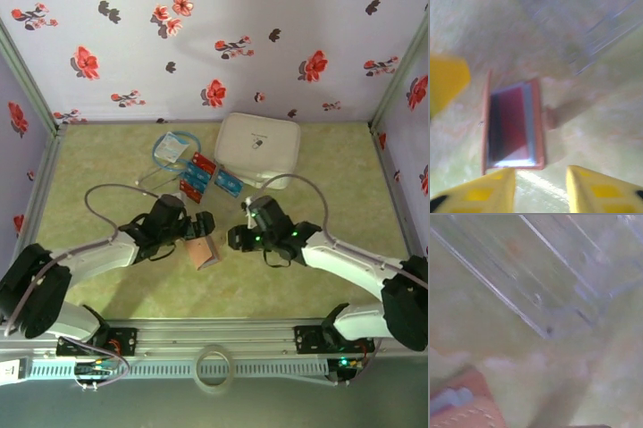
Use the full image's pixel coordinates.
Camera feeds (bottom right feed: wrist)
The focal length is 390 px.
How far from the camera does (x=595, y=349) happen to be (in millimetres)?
226

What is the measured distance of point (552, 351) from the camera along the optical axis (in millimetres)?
207

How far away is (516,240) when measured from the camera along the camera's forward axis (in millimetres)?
201

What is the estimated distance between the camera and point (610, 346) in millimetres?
233

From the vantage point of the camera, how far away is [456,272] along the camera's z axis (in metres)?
0.179

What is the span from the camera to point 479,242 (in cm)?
18.8

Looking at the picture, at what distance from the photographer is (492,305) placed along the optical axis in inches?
7.44

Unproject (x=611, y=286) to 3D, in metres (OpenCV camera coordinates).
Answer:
(0.045, -0.021, 0.239)

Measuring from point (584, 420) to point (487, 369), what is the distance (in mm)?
66

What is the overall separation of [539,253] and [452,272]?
0.053 m

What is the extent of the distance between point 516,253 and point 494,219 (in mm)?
21

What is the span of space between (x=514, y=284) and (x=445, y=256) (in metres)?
0.039

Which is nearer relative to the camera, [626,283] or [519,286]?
[519,286]

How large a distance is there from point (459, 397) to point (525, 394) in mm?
37

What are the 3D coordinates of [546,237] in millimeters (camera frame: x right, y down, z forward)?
(5, -46, 212)

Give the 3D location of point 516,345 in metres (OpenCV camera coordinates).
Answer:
(-0.010, 0.012, 0.195)

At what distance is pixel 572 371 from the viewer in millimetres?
214

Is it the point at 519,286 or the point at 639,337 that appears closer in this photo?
the point at 519,286

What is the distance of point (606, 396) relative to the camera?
0.744 feet

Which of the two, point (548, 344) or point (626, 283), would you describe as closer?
point (548, 344)

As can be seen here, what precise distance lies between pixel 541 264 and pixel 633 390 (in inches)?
3.77
